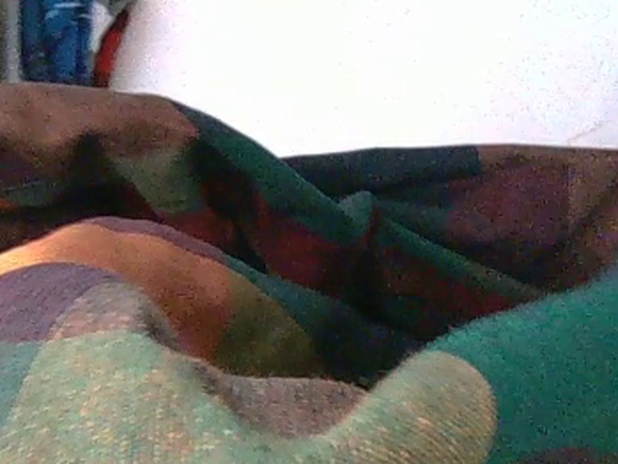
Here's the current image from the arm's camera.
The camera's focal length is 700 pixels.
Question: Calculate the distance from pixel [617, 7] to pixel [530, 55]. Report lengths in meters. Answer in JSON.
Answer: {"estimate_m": 0.049}

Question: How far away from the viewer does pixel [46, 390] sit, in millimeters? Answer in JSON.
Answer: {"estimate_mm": 79}

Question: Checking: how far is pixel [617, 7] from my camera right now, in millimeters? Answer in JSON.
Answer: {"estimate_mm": 423}

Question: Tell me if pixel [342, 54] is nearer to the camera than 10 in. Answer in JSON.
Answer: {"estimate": false}

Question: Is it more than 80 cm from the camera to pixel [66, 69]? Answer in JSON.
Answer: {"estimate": false}

